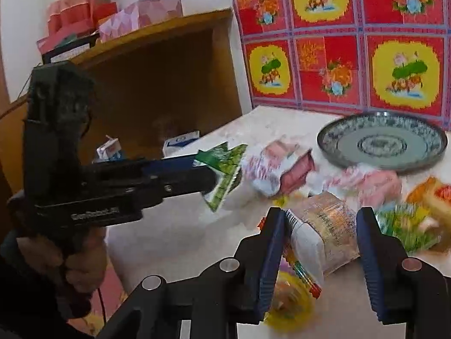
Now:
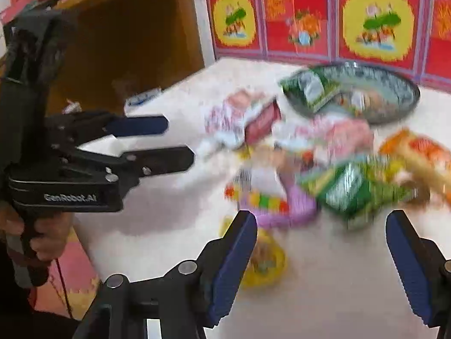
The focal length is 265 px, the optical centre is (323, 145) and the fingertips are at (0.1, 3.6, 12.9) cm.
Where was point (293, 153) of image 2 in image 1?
[325, 202]
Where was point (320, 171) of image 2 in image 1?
[349, 220]
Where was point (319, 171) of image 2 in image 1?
[348, 220]
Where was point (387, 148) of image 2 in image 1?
[415, 196]
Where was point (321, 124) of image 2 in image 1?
[353, 175]
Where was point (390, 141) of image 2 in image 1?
[418, 189]
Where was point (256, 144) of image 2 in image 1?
[290, 193]
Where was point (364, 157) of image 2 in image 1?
[392, 206]
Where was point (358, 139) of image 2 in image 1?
[387, 188]
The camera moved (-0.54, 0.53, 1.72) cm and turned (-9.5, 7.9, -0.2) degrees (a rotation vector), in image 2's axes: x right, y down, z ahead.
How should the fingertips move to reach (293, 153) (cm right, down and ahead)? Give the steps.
Same point in image 1: (325, 202)
Lens distortion: small
Without the rotation = (325, 202) rotated by (9.5, -7.9, 0.2) degrees = (288, 157)
Shift in x = 288 - 293 = -5 px, too small to triangulate
Depth ≈ 19.6 cm
Right of the camera = (x - centre x) · depth / focal length = (293 - 323) · 19.6 / 265 = -2.2 cm
Down from the camera = (y - centre y) · depth / focal length = (153 - 145) · 19.6 / 265 = 0.6 cm
Offset = (right, down, depth) - fingertips = (-2.2, 0.6, 19.6) - (0.1, 3.6, 12.9) = (-2.3, -3.0, 6.7) cm
Between the fingers? no
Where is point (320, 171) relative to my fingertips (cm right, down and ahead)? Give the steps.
Same point in image 1: (349, 220)
Lens distortion: small
Without the rotation = (349, 220) rotated by (9.5, -7.9, 0.2) degrees = (312, 174)
Shift in x = 312 - 320 = -8 px, too small to triangulate
Depth ≈ 18.6 cm
Right of the camera = (x - centre x) · depth / focal length = (320 - 323) · 18.6 / 265 = -0.2 cm
Down from the camera = (y - centre y) · depth / focal length = (171 - 145) · 18.6 / 265 = 1.8 cm
Offset = (right, down, depth) - fingertips = (-0.2, 1.8, 18.6) - (0.1, 3.6, 12.9) = (-0.3, -1.8, 5.7) cm
Between the fingers? no
